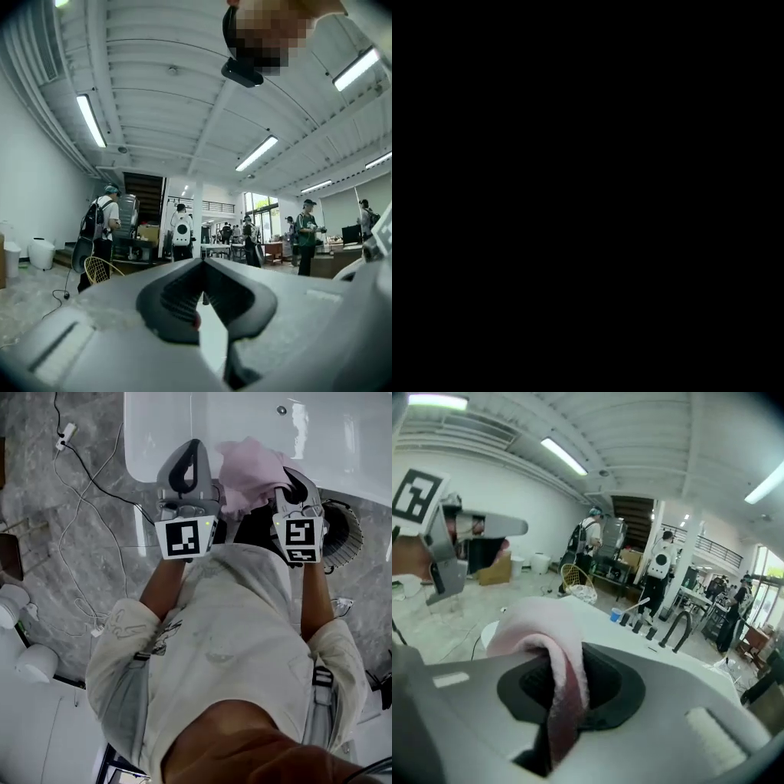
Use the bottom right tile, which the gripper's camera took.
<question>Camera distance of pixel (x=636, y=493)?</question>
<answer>2.40 m</answer>
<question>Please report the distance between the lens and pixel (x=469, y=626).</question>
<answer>0.86 m</answer>
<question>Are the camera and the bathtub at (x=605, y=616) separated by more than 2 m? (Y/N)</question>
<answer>N</answer>
